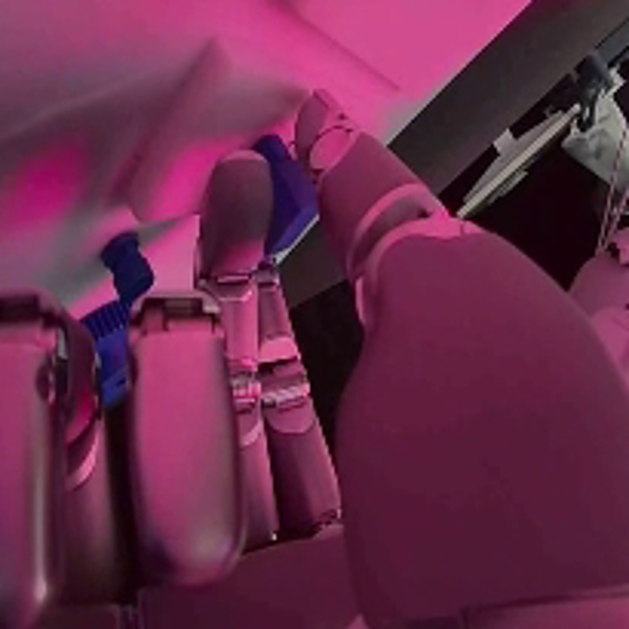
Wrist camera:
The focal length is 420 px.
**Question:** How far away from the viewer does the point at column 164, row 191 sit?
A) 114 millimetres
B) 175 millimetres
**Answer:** A

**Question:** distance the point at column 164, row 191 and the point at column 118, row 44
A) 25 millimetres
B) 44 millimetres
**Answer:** B

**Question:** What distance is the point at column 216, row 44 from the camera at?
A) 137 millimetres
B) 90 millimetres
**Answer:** B

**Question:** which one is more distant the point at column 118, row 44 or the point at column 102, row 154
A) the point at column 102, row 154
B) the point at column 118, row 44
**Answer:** A

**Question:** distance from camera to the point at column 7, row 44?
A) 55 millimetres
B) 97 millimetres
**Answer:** A

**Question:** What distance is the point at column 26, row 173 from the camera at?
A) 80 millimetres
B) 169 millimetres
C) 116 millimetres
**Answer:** A

